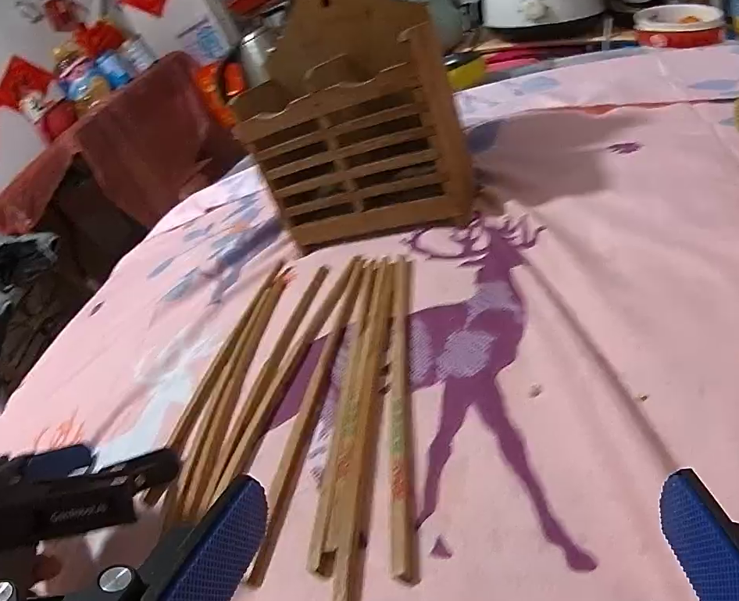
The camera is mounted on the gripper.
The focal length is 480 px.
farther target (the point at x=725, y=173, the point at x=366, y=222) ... the point at x=366, y=222
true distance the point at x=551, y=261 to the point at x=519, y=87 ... 34.7 centimeters
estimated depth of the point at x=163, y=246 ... 60.0 centimeters
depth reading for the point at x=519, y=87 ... 49.6 centimeters
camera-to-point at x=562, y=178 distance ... 31.0 centimeters
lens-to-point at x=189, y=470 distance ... 23.7 centimeters
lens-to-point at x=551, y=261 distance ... 24.2 centimeters
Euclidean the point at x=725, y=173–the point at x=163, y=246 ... 61.8 centimeters
